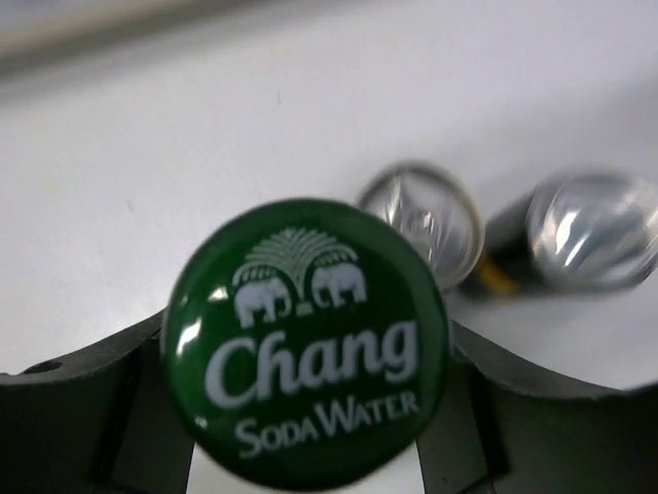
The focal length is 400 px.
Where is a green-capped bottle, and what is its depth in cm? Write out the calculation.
Pixel: (304, 334)
Edge pixels: (241, 215), (370, 472)
Span in the image = sqrt((370 - 241)^2 + (472 - 215)^2) = 288 px
Physical span: about 5.4 cm
Depth = focal length * physical span / span in the image = 400 * 5.4 / 288 = 7.5 cm
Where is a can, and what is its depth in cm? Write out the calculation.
Pixel: (581, 234)
Edge pixels: (555, 175), (561, 292)
Span in the image = sqrt((561 - 555)^2 + (292 - 175)^2) = 117 px
Physical span: about 4.9 cm
Depth = focal length * physical span / span in the image = 400 * 4.9 / 117 = 16.8 cm
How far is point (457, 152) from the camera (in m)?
0.327
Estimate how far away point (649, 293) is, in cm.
30.1
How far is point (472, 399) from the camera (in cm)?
7.1
